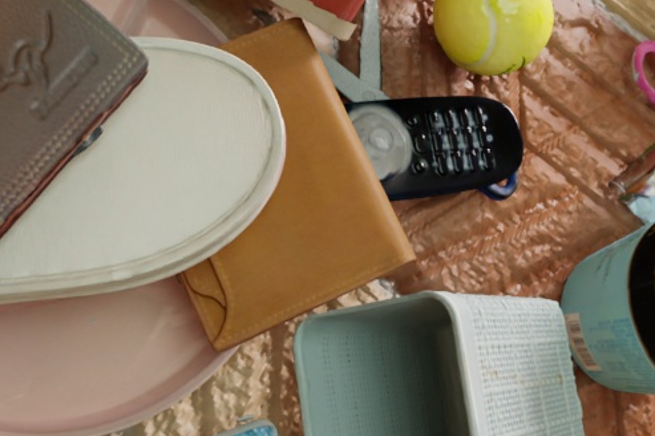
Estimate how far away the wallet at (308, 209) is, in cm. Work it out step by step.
Edge pixels: (228, 42), (346, 292)
Real size ≈ 12.8 cm
Apparent size = √((346 − 228)² + (292 − 42)²) = 276 px
Focal length ≈ 1220 px
Depth = focal length × real size / apparent size = 1220 × 12.8 / 276 = 56.6 cm
